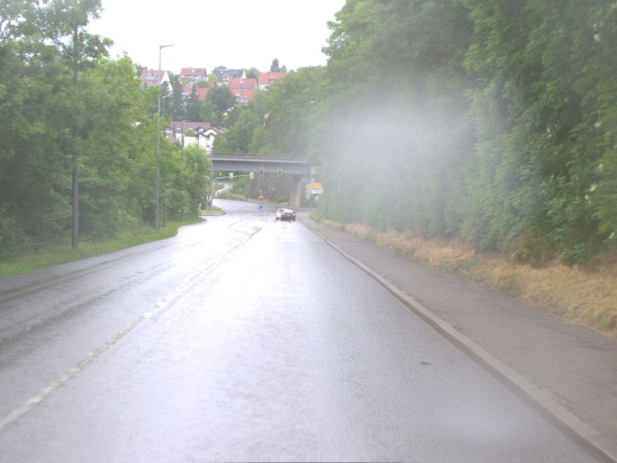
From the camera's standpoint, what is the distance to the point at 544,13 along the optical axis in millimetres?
27111

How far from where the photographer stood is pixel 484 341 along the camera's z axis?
1433 cm

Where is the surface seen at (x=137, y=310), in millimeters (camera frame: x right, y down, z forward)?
(-2509, 1142, 19325)

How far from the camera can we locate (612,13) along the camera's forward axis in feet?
63.9

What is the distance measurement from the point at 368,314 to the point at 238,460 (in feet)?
36.6

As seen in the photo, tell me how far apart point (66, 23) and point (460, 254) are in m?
12.8

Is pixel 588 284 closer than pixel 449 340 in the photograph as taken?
No

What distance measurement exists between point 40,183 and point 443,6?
47.4ft

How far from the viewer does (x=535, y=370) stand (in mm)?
11988

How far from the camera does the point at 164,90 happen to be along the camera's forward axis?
220 feet

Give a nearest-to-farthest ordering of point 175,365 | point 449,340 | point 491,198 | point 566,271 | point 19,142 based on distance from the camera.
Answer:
point 175,365 → point 449,340 → point 566,271 → point 491,198 → point 19,142

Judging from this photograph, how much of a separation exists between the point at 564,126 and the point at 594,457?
18334mm

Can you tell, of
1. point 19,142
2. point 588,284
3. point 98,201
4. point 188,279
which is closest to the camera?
point 588,284

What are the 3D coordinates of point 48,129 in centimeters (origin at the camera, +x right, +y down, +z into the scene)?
(-647, -252, 3281)

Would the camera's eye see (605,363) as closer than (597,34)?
Yes

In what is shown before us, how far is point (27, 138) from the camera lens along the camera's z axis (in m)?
34.5

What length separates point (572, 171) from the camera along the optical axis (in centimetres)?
2533

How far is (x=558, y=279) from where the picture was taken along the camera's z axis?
22.7 meters

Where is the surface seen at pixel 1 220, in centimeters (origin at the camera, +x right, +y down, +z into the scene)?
(-791, -28, 3402)

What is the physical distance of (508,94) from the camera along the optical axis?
29.8 m

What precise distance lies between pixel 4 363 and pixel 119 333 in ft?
9.65

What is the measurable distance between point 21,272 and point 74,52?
11.0m

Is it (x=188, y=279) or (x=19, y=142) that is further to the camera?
(x=19, y=142)
